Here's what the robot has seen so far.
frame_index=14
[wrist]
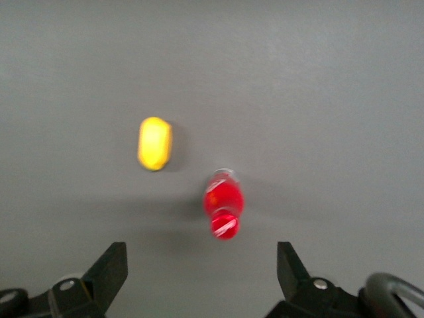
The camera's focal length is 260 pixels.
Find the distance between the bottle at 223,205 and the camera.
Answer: Roughly 0.265 m from the viewpoint.
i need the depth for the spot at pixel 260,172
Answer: About 0.421 m.
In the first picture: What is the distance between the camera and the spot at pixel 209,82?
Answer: The spot at pixel 209,82 sits about 0.402 m away.
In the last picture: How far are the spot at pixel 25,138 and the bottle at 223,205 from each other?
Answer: About 0.356 m, straight-line.
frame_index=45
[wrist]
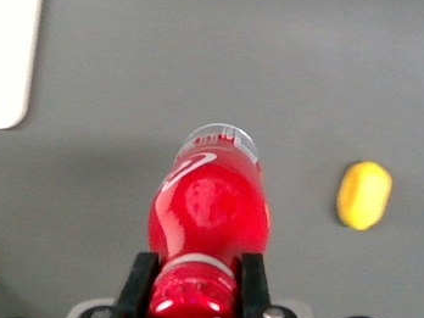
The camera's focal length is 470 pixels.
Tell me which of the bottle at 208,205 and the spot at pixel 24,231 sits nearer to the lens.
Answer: That's the bottle at 208,205.
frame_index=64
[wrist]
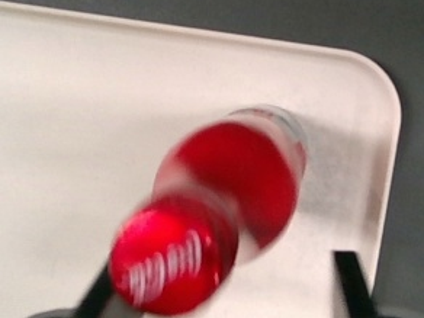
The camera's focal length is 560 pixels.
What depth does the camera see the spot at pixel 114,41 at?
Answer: Roughly 0.322 m.
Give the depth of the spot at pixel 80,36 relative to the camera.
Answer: The depth is 0.326 m.
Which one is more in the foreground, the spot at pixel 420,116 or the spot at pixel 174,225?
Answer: Pretty sure it's the spot at pixel 174,225.
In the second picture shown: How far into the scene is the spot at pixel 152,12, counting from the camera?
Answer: I'd estimate 0.548 m.
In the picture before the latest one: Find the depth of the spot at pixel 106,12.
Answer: The depth is 0.550 m.
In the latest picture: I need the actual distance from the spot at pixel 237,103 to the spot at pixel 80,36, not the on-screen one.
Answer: Close to 0.100 m.
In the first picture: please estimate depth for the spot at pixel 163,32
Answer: It's 0.393 m away.
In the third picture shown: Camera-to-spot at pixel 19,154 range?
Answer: The spot at pixel 19,154 sits about 0.344 m away.
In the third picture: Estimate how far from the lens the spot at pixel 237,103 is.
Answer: Approximately 0.314 m.
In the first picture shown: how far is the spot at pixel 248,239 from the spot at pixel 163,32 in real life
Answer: About 0.363 m apart.
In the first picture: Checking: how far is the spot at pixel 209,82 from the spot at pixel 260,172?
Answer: About 0.167 m.
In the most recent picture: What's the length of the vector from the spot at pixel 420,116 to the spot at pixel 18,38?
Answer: It comes to 0.235 m.
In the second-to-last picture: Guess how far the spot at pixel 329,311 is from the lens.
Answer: About 0.617 m from the camera.
